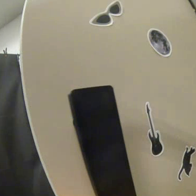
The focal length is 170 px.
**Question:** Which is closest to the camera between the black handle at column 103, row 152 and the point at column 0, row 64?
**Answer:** The black handle at column 103, row 152.

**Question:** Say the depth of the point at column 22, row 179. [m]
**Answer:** 0.952 m.

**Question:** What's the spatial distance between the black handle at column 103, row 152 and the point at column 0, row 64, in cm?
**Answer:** 122.1 cm.

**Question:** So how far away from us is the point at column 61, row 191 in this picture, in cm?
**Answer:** 10.8 cm.

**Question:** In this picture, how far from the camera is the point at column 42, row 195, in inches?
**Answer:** 39.0 in.

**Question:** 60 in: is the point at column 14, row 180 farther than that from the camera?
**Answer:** No.

